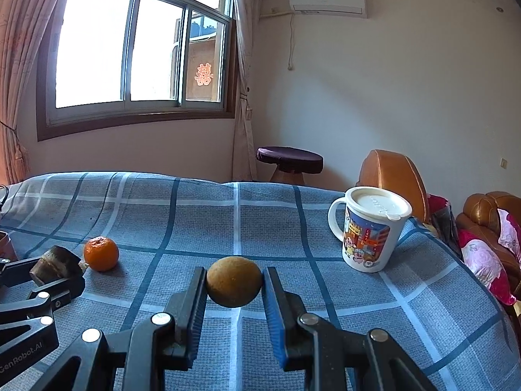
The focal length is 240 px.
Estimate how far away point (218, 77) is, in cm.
202.2
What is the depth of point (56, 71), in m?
0.835
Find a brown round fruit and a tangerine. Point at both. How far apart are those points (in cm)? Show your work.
Brown round fruit: pixel (234, 281), depth ≈ 10.5 cm
Tangerine: pixel (101, 254), depth ≈ 25.0 cm
Difference in the image plane ≈ 16.0 cm
Depth difference = 25.0 - 10.5 = 14.5 cm
Total distance = √(difference in the image plane² + depth difference²) = √(16.0² + 14.5²) = 21.6 cm
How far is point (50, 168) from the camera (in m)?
0.954
